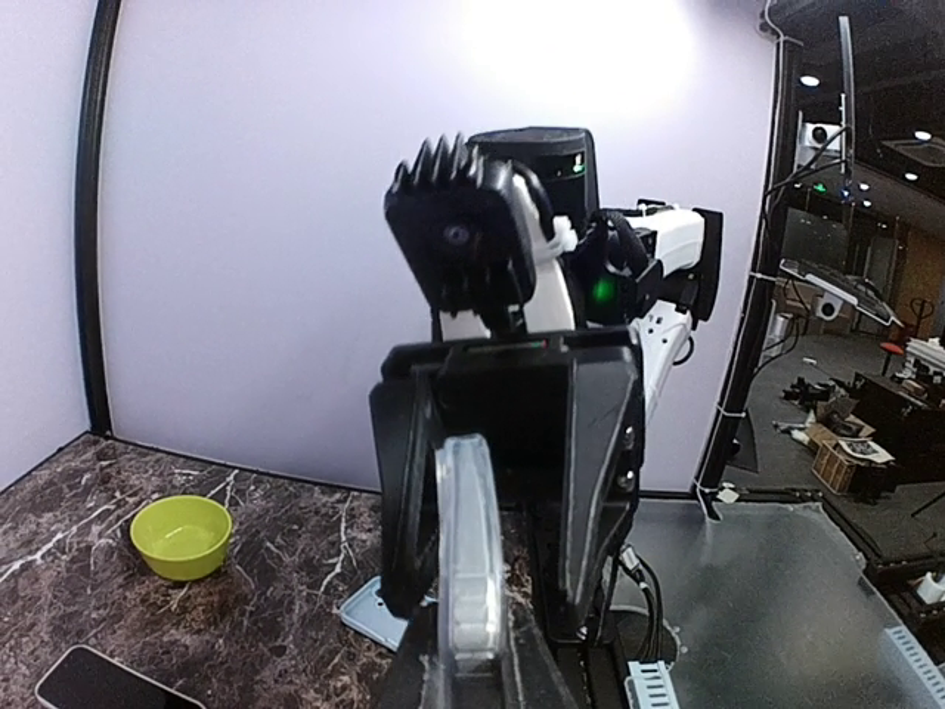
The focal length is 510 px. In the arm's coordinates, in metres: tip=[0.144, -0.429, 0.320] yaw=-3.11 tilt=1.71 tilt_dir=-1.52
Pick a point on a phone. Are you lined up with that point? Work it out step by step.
Phone: pixel (86, 680)
Where the gripper would land, going straight down: below the picture
Error right in the picture ≈ -0.286 m
Error up in the picture ≈ 0.120 m
Picture right, in the arm's axes = (cos(yaw), sin(yaw)) = (cos(-3.11), sin(-3.11)) = (-1.000, -0.032)
Picture up, in the arm's axes = (-sin(yaw), cos(yaw)) = (0.032, -1.000)
Move = error right × picture right + error up × picture up = -0.286 × (-1.000, -0.032) + 0.120 × (0.032, -1.000) = (0.290, -0.111) m
Goal = tip + move = (0.144, -0.429) + (0.290, -0.111) = (0.434, -0.540) m
Length of the move = √(0.290² + (-0.111)²) = 0.311 m
Lined up (within 0.02 m)? 0.311 ≥ 0.02, so no
